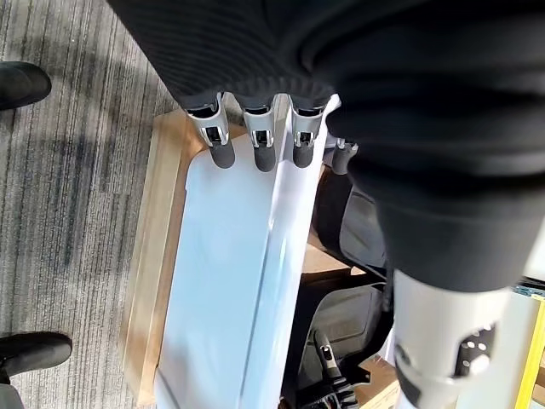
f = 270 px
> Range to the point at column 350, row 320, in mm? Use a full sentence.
The estimated depth of the point at column 350, row 320 from the camera is 398 mm.
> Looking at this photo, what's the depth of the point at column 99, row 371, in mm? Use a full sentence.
Relative to the camera, the point at column 99, row 371 sits at a depth of 602 mm.
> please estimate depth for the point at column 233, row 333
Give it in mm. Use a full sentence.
The estimated depth of the point at column 233, row 333 from the camera is 224 mm.
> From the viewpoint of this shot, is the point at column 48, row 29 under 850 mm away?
Yes
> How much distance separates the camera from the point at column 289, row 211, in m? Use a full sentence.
In camera coordinates, the point at column 289, row 211 has a depth of 0.179 m.
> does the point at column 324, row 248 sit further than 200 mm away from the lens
Yes
